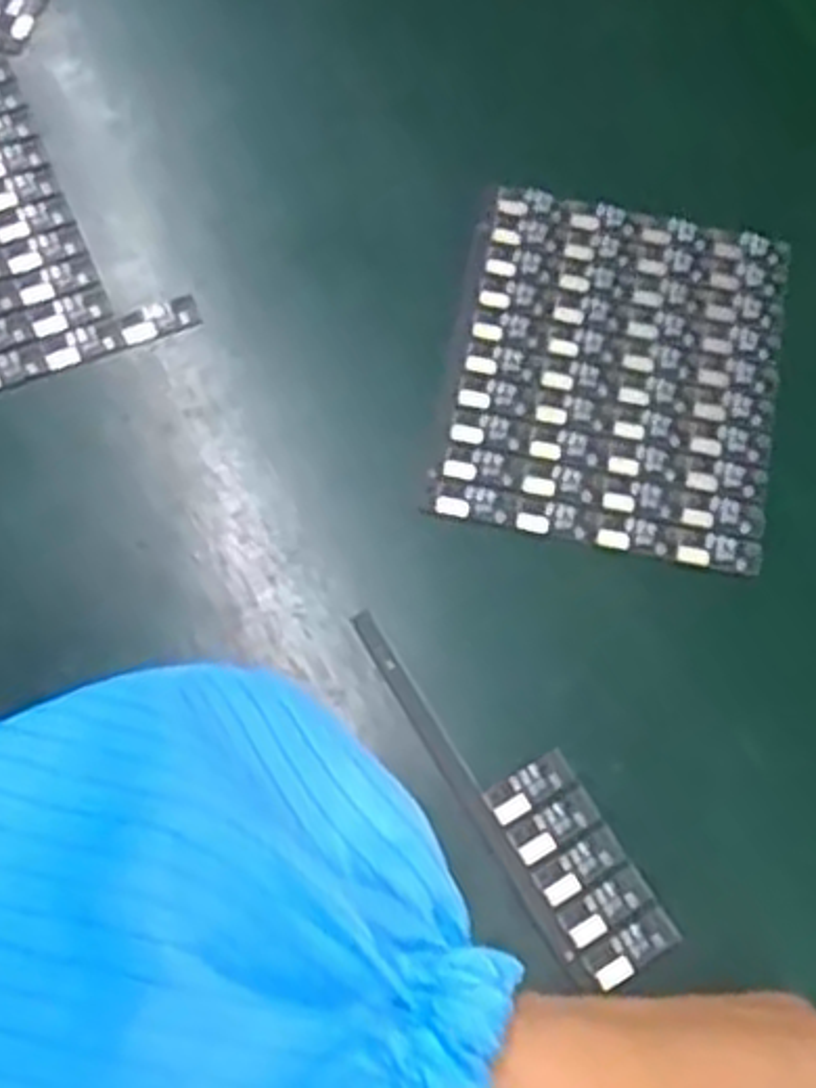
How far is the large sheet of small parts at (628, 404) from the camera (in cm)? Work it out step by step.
Edges: (655, 215), (589, 545)
Actual size: about 8.6 cm
Apparent size = sqrt((655 - 589)^2 + (545 - 215)^2) = 337 px
Focal length: about 1320 px
Depth = focal length * actual size / apparent size = 1320 * 8.6 / 337 = 33.7 cm
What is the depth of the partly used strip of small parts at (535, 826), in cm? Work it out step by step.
Edges: (368, 611), (613, 991)
Actual size: about 10.1 cm
Apparent size = sqrt((613 - 368)^2 + (991 - 611)^2) = 452 px
Depth = focal length * actual size / apparent size = 1320 * 10.1 / 452 = 29.5 cm
